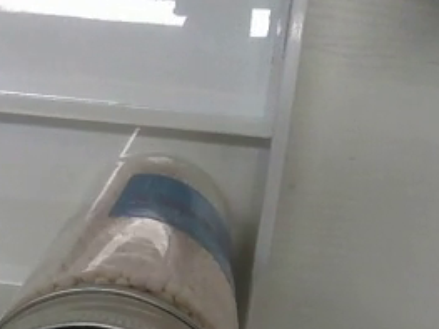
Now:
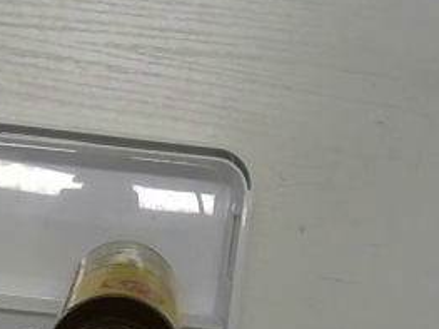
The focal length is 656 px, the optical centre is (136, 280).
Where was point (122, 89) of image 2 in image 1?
out of view
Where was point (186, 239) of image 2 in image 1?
[223, 5]
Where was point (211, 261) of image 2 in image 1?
[260, 38]
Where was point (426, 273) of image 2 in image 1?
out of view
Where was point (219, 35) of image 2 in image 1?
out of view
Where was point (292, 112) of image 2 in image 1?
out of view
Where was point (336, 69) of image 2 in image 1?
out of view
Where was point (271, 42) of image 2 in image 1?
out of view
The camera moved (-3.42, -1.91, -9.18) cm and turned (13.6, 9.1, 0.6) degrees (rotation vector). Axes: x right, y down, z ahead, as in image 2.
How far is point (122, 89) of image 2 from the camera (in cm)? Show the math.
In image 1: out of view, so can't triangulate
Depth by eye ~ 33.6 cm
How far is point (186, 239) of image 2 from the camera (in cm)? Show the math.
In image 1: (223, 5)
Lens distortion: small
Corrected for the turn = (223, 5) rotated by (-13.6, -9.1, -0.6) degrees = (114, 176)
Disparity in x = 114 - 186 = -72 px
Pixels from centre = 114 - 136 = -22 px
Depth = (focal length * move right - pixels from centre * move ahead) / disparity = (656 * (-3.42) - (-22) * (-9.18)) / (-72) = (-2243.52 - 201.96) / (-72) = -2445.48 / (-72) = 34.0 cm
